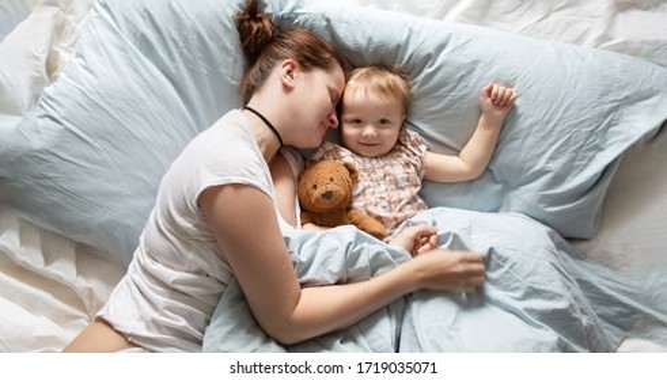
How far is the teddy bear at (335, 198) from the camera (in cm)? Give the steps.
Opposite edges: (301, 224), (384, 225)
True span ≈ 16.1 cm
Span in the image = √((384 - 301)² + (225 - 224)²) = 83 px
Focal length ≈ 570 px
Depth = focal length × true span / span in the image = 570 × 16.1 / 83 = 110.6 cm
